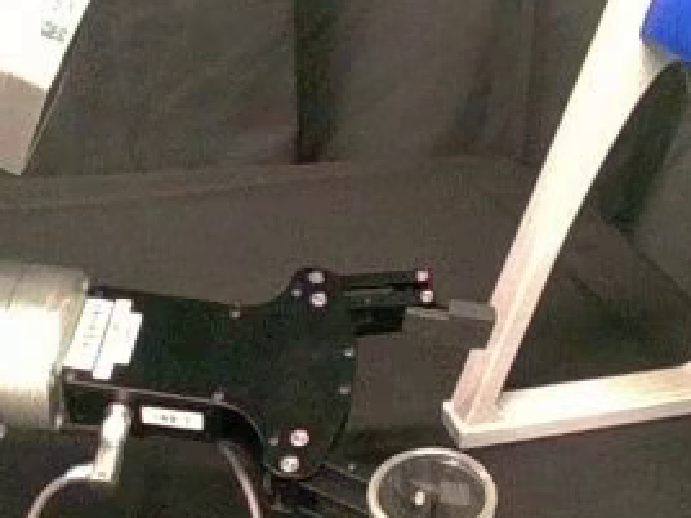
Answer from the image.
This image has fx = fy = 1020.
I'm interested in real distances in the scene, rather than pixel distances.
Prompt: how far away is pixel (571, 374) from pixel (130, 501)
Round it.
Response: 26 centimeters

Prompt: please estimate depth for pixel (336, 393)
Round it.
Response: 34 centimeters

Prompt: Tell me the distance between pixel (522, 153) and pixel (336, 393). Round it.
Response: 54 centimeters

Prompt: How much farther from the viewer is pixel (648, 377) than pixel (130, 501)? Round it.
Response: 9 centimeters

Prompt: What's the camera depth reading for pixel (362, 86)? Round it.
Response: 80 centimeters

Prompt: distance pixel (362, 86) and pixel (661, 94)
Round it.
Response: 25 centimeters

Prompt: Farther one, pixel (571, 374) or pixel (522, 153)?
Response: Pixel (522, 153)

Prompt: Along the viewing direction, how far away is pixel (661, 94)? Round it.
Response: 84 centimeters

